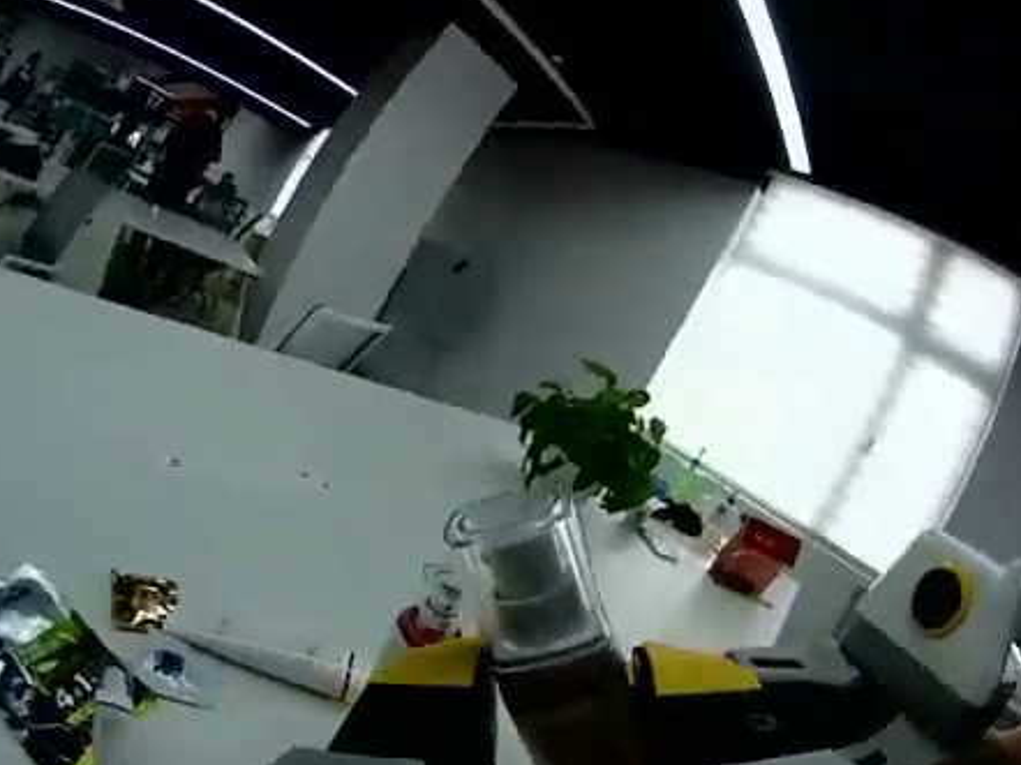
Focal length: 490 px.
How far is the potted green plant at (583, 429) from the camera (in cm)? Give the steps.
Physical size ≈ 36.5 cm
Edges: (514, 404), (659, 458)
Size in the image = sqrt((659 - 514)^2 + (458 - 404)^2) = 155 px
Distance from the camera = focal length * physical size / size in the image = 490 * 36.5 / 155 = 115.4 cm
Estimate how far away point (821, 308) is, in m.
2.351
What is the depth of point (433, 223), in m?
3.809
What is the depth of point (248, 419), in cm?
65.8
